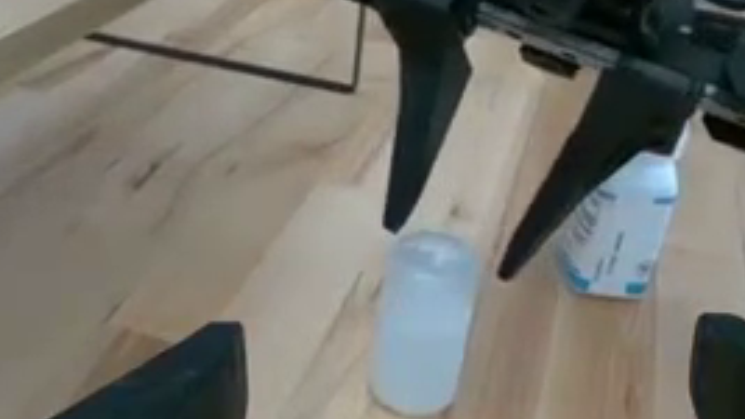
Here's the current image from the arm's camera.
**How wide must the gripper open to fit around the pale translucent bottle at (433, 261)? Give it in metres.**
0.031m

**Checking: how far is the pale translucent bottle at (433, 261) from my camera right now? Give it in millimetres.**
308mm

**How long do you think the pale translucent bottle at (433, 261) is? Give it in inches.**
2.7in

